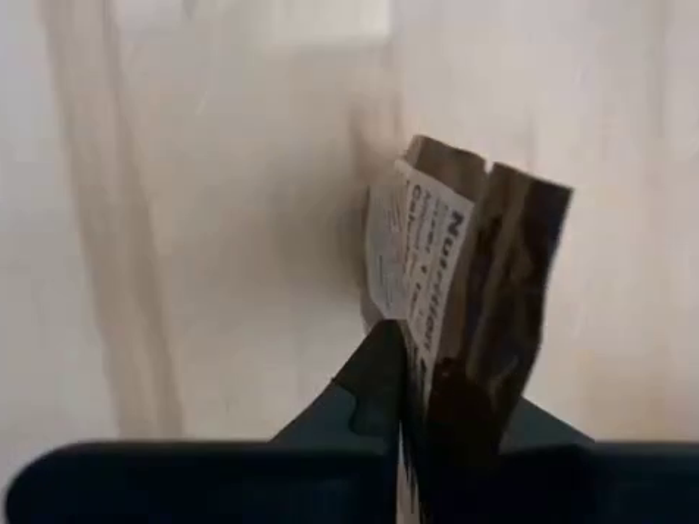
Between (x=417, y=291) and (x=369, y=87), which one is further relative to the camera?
(x=369, y=87)

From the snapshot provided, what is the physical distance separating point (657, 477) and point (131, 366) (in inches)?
7.41

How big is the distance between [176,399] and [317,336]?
6.2 cm

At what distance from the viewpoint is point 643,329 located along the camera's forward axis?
17.6cm

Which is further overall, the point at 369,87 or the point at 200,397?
the point at 200,397

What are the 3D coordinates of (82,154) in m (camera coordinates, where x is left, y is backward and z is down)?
(0.095, -0.172, -0.038)

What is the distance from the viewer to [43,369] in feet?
0.620

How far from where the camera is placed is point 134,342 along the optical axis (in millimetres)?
185

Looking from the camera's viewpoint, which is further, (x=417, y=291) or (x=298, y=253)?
(x=298, y=253)

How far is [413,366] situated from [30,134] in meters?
0.165

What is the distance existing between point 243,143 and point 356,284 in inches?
2.54

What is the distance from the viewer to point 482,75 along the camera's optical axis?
0.162 m

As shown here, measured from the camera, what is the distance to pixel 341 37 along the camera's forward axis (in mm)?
161

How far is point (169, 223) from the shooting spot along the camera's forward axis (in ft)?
0.576

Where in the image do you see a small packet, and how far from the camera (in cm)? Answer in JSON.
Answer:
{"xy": [470, 276], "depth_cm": 6.8}

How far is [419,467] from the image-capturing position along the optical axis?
3.09 inches

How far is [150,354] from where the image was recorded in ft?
0.609

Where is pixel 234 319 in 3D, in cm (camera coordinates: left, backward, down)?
(4.3, -18.2, 2.2)
